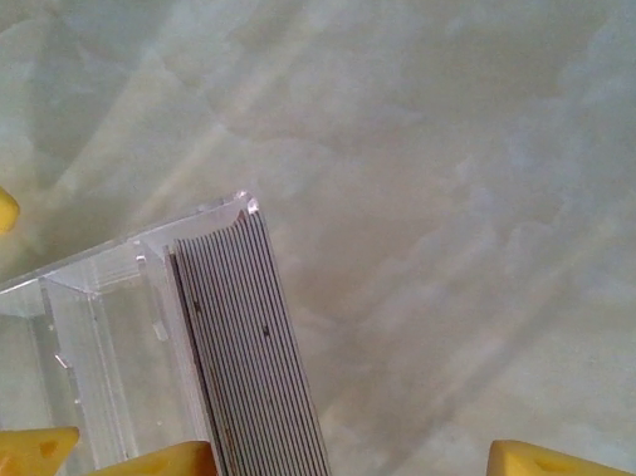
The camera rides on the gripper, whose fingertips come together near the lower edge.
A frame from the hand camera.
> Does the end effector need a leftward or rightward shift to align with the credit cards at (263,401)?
Left.
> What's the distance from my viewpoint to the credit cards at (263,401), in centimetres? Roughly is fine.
Around 9 cm.
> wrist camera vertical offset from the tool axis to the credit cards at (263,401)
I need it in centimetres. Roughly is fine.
Up 1 cm.
